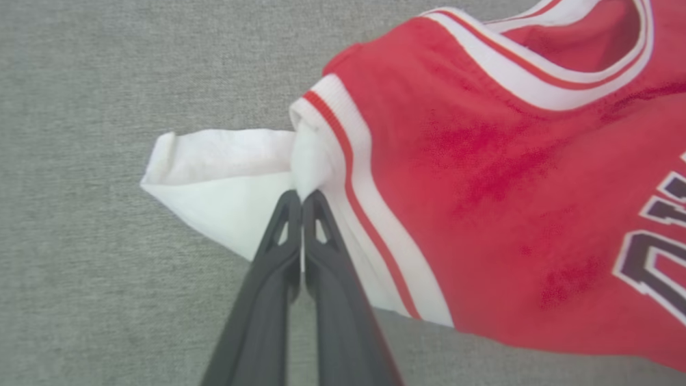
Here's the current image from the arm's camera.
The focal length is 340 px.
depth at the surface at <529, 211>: 14.8cm.
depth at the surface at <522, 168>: 15.2cm.
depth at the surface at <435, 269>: 14.7cm.
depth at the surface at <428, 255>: 14.7cm.
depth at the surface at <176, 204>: 13.8cm.
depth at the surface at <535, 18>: 18.2cm.
